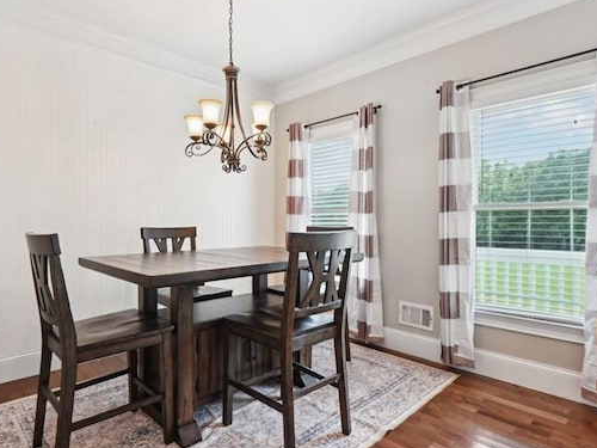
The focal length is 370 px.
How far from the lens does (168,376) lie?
170cm

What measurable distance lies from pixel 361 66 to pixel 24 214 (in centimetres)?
298

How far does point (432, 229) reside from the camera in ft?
9.74

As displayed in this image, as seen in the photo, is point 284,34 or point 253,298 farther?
point 284,34

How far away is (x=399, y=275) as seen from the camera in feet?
10.3

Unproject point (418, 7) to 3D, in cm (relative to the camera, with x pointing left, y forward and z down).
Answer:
(-83, 268, -151)

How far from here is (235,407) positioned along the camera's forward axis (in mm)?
2085

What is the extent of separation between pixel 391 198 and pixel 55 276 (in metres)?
2.57

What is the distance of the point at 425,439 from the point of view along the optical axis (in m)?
1.88

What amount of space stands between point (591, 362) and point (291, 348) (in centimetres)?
183

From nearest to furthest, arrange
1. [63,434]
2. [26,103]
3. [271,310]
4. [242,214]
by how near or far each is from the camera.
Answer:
[63,434], [271,310], [26,103], [242,214]

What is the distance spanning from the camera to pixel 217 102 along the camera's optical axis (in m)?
2.19

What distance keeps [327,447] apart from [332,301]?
685mm

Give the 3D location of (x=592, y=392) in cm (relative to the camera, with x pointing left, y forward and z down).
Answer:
(-166, 222, 96)

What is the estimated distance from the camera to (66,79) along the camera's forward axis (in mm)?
2653

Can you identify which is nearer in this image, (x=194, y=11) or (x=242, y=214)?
(x=194, y=11)

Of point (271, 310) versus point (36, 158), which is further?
point (36, 158)

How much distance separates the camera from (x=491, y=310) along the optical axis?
270 centimetres

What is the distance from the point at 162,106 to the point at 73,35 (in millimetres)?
838

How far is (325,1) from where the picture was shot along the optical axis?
2563 millimetres

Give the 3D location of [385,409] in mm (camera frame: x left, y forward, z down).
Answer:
(-491, 2146, 1065)

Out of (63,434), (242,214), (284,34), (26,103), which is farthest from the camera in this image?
(242,214)

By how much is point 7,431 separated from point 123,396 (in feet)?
1.91
